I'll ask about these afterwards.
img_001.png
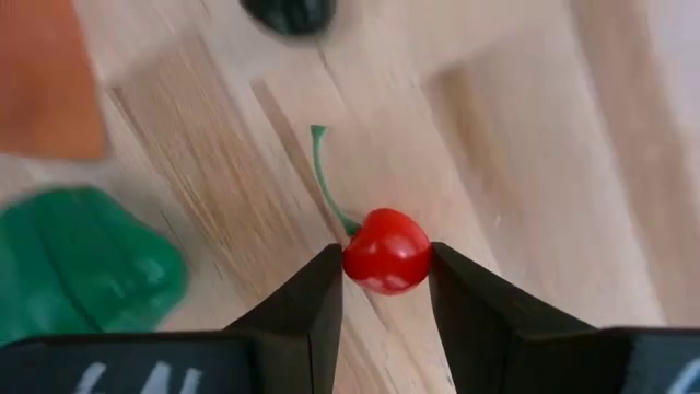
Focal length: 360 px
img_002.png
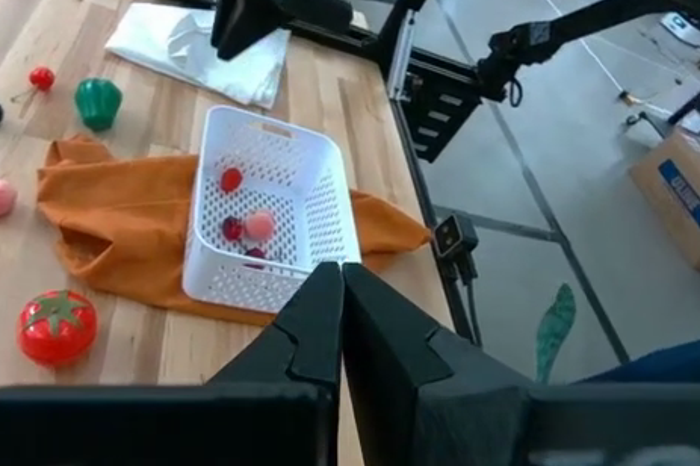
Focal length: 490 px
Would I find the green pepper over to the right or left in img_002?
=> Left
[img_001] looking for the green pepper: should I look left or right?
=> Left
